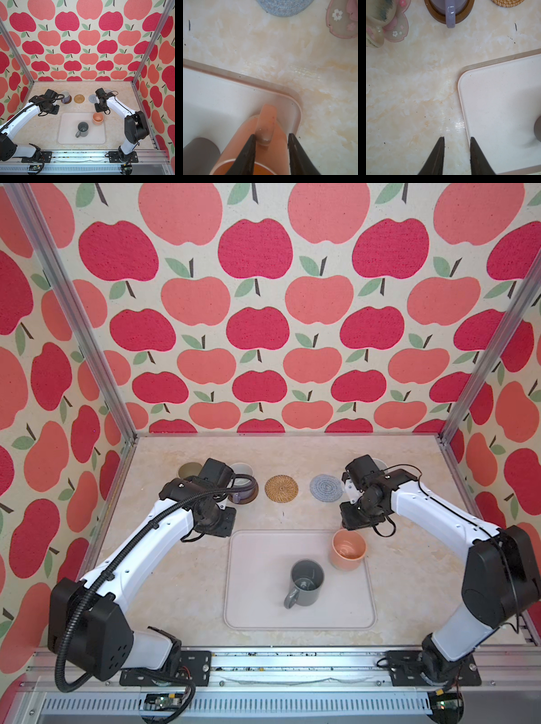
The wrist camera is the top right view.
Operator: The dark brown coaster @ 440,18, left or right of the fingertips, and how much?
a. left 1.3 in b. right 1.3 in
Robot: a.
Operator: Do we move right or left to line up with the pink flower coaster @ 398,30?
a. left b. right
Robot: a.
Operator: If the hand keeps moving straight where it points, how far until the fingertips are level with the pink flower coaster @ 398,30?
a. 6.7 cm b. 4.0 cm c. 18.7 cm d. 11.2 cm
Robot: c.
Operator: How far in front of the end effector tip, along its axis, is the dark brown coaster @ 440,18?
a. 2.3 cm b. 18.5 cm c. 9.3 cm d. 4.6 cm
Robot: b.
